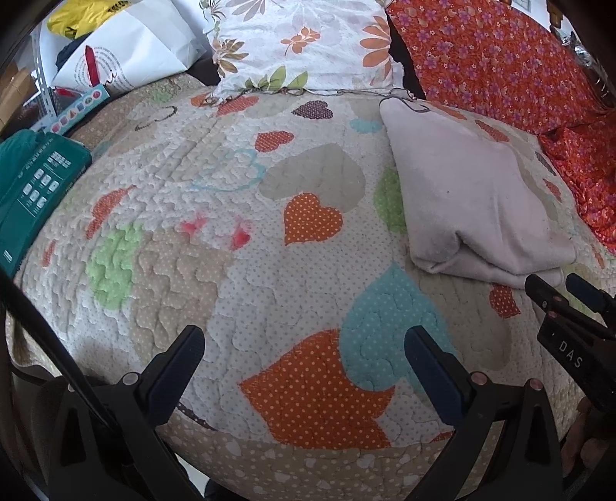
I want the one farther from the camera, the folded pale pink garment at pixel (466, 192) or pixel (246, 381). The folded pale pink garment at pixel (466, 192).
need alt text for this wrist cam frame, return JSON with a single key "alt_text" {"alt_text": "Black robot gripper over a bed with a quilted cover, a pale pink folded cloth, and pillows at the back"}
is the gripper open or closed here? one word Open
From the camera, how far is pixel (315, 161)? 26.1 centimeters.
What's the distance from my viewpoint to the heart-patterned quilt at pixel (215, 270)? 17.5 centimeters.
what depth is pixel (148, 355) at 14.0 centimeters.
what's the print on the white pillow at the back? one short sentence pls It has a print of flowers and leaves in orange, brown and green.
